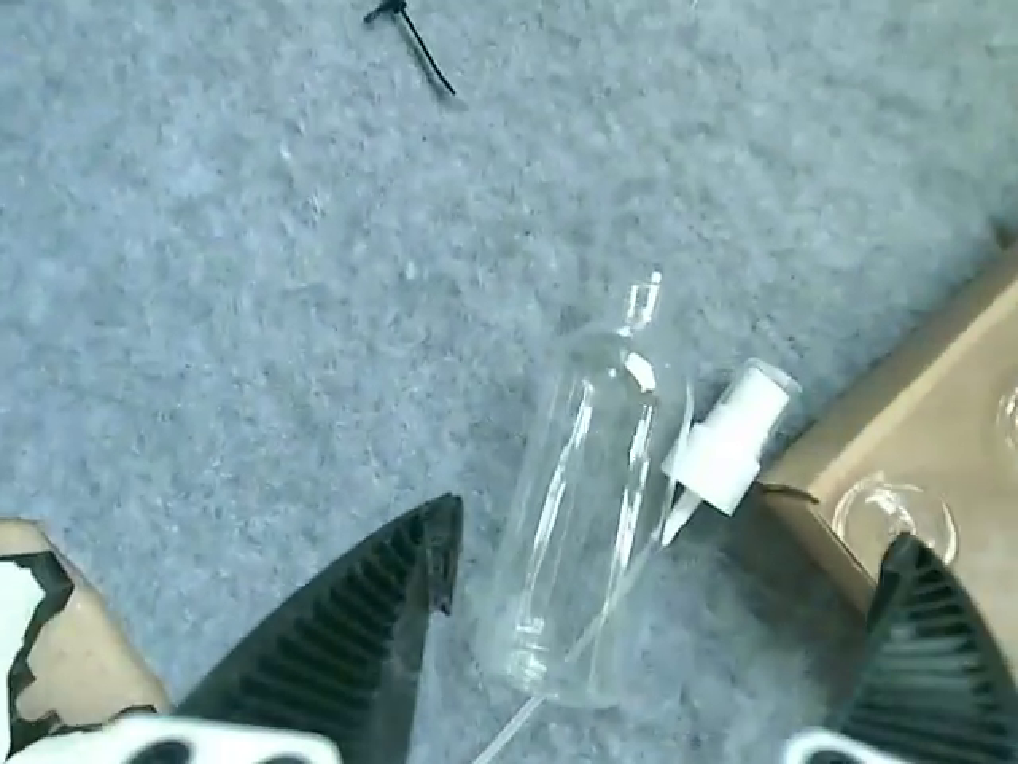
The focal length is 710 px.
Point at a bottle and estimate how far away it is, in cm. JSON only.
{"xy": [581, 524], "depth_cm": 21.1}
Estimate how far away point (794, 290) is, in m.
0.22
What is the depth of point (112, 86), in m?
0.22
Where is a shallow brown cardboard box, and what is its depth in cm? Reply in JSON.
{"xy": [89, 672], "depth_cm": 20.7}
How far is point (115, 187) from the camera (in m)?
0.22
